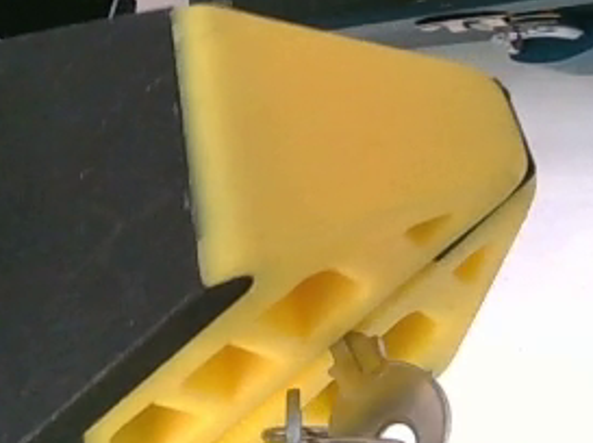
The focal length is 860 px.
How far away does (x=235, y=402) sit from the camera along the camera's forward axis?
0.322 feet

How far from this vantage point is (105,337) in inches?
3.36

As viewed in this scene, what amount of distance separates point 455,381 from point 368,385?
188mm

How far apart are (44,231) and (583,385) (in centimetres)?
19.1

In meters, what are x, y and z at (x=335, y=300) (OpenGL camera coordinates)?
(0.004, -0.009, -0.095)

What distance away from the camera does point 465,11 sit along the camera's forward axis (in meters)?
0.18

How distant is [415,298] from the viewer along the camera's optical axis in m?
0.10

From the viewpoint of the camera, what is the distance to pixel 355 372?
10.0 cm

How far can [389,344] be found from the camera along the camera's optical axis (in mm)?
111

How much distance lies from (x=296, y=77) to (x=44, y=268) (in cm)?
3.5

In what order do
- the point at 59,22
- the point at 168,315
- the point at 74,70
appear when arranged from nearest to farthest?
the point at 168,315, the point at 74,70, the point at 59,22

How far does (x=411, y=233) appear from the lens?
0.303 ft

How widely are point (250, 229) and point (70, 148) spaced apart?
29mm

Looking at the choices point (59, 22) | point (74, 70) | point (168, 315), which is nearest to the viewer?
point (168, 315)

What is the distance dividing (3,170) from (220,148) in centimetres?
3.3

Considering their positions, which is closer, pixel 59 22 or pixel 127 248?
pixel 127 248

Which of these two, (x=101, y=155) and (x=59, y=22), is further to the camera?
(x=59, y=22)

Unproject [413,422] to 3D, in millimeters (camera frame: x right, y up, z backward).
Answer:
(13, -22, -95)

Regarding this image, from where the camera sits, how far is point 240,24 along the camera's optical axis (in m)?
0.10

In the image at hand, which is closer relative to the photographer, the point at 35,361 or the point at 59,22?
the point at 35,361

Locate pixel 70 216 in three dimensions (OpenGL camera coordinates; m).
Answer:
(-0.025, 0.001, -0.095)

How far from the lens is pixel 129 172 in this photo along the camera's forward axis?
0.09 m
